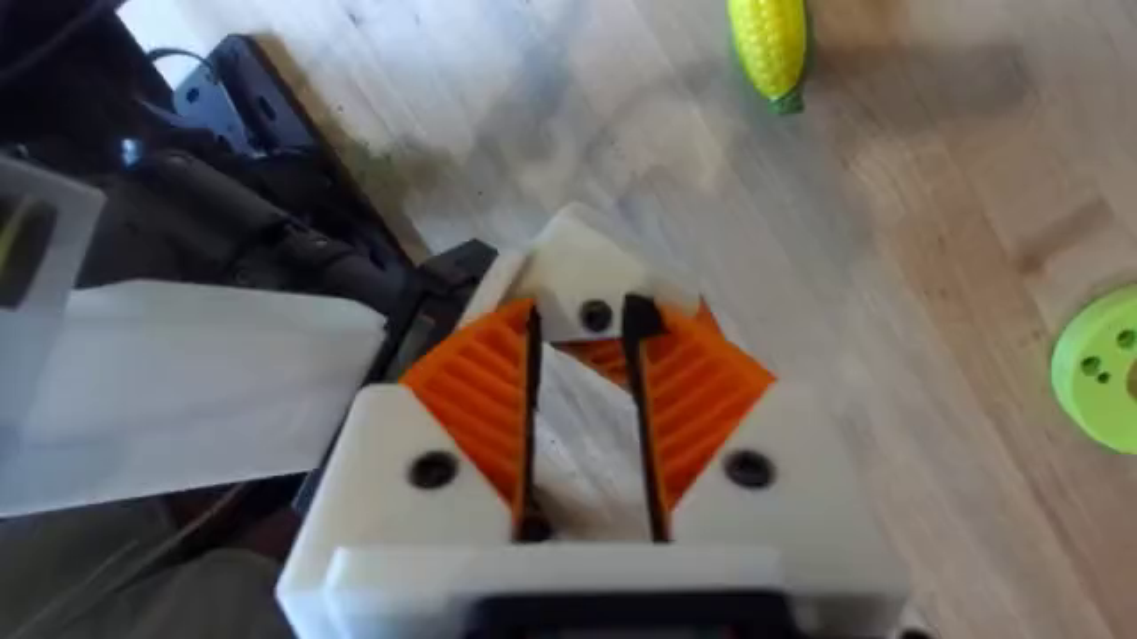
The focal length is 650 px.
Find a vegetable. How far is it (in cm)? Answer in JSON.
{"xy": [766, 43], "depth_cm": 30.3}
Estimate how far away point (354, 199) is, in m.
0.403
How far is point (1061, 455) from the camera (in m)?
0.356
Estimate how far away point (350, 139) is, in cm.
40.0
